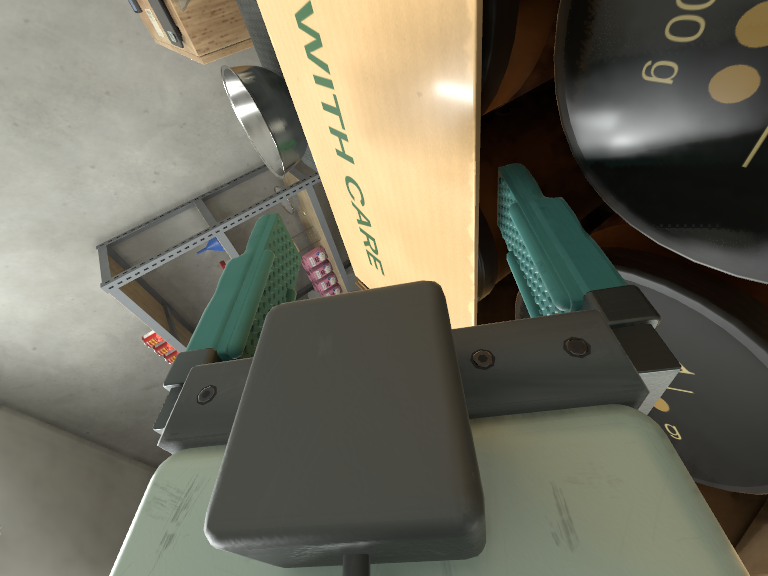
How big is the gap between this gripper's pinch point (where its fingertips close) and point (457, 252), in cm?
3.5

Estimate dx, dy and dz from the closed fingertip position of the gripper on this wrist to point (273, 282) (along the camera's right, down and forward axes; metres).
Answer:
(-0.047, 0.030, -0.019)

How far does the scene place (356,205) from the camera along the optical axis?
23.0 cm

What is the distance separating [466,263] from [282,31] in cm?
15.4

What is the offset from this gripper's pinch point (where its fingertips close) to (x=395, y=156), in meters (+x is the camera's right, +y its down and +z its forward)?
(0.003, -0.028, 0.001)

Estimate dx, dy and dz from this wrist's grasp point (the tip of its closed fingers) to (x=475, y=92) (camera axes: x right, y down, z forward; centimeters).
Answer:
(2.4, -2.6, -5.4)

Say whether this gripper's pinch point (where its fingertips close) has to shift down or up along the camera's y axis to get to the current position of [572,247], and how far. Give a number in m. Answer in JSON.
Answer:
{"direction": "down", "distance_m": 0.021}

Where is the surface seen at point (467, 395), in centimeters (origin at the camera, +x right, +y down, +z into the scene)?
(1.6, 2.0, 6.4)

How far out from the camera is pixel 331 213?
7.956 ft

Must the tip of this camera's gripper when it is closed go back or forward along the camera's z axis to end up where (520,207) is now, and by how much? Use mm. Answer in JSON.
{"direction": "back", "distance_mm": 38}

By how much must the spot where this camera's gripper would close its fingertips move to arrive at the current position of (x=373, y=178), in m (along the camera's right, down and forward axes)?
(-0.008, -0.028, 0.031)

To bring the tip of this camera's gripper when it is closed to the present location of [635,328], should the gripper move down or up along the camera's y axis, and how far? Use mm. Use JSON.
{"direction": "down", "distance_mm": 41}

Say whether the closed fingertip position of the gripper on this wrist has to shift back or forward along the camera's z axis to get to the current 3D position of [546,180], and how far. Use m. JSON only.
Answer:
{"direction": "forward", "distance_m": 0.058}

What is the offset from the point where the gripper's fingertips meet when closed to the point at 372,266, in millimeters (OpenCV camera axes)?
(-12, 15, 121)

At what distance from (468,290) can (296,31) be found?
0.15 m

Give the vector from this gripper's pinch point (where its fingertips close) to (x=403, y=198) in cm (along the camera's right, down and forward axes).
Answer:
(0.7, -1.3, 1.6)

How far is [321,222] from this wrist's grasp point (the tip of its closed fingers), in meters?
1.85

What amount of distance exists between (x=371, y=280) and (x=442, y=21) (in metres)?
0.22

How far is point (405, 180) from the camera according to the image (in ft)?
0.53

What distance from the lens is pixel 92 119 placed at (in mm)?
1459
